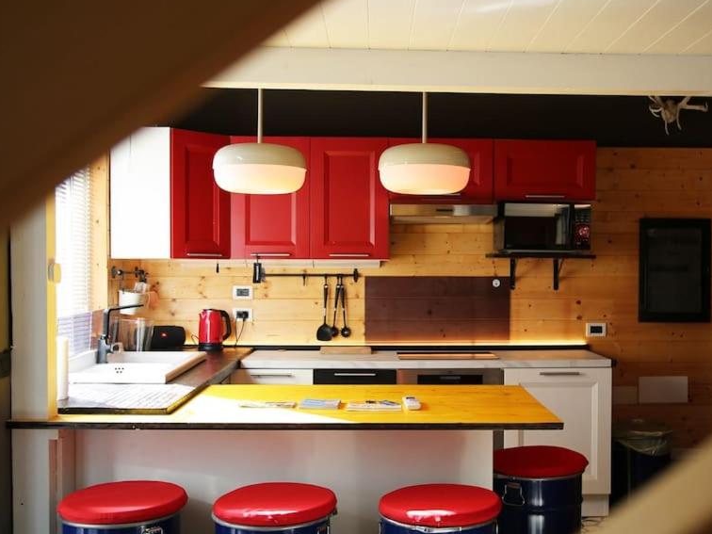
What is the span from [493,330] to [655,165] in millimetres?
1511

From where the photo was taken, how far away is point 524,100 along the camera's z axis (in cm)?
494

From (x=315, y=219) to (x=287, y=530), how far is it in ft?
8.53

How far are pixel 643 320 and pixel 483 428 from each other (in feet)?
9.41

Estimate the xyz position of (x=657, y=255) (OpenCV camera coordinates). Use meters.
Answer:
(1.97, -0.07, 4.91)

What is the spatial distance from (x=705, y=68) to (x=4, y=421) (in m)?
3.04

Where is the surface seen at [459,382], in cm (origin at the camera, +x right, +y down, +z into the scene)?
(59, 67, 437)

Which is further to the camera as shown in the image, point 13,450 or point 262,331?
point 262,331

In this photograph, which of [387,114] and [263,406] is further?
[387,114]

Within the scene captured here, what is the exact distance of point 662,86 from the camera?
321cm

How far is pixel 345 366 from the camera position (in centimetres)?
439

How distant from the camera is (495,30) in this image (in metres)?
2.88

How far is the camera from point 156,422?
8.37ft

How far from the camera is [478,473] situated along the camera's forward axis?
2.73m

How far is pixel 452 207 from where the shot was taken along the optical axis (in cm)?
448

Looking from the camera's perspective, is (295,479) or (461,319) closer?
(295,479)

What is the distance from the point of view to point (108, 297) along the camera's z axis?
4643 mm

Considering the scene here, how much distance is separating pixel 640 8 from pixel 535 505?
1.76 meters

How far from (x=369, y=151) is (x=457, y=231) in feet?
2.65

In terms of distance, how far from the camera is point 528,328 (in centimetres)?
499

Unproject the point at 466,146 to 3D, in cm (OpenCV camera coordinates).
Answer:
(66, -72, 457)
